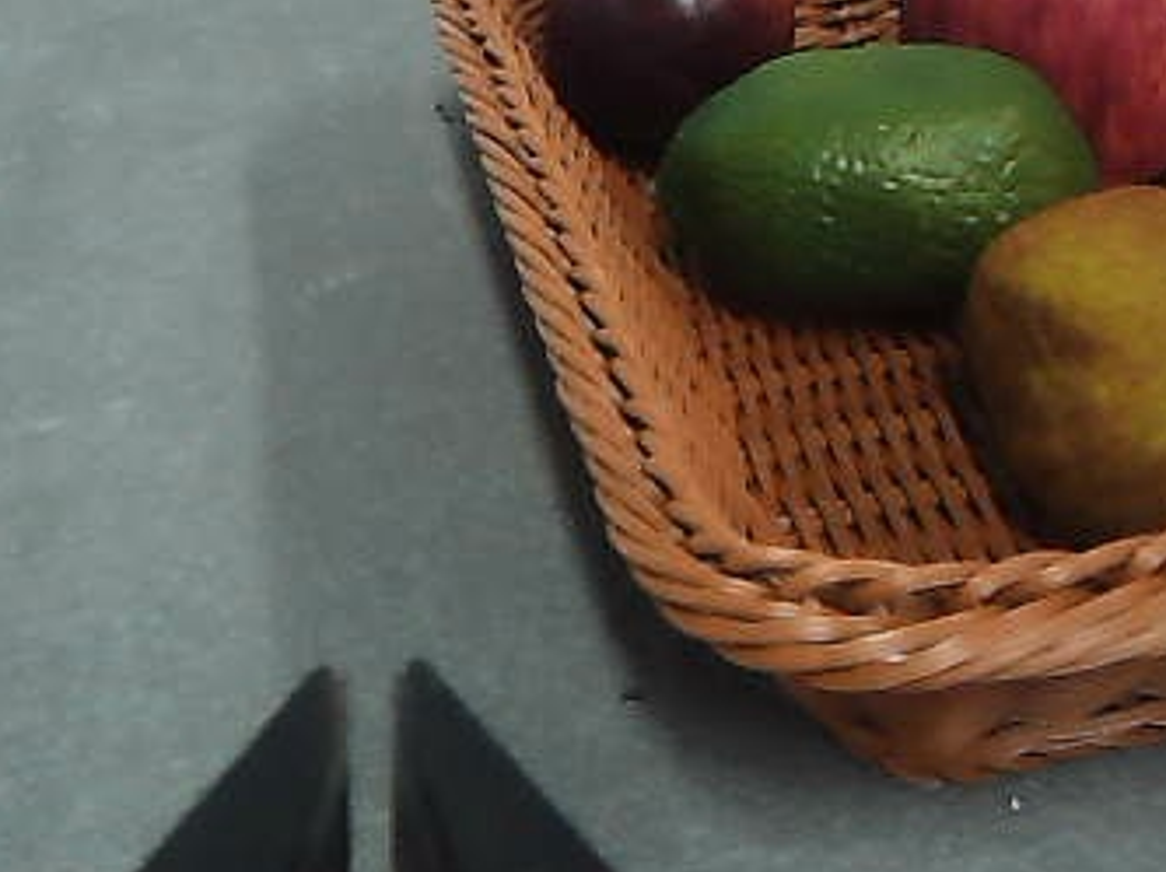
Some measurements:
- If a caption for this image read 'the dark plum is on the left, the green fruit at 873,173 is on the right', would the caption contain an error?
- No.
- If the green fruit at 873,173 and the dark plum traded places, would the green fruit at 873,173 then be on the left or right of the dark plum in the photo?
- Left.
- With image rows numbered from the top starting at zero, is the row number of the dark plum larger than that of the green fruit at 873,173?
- No.
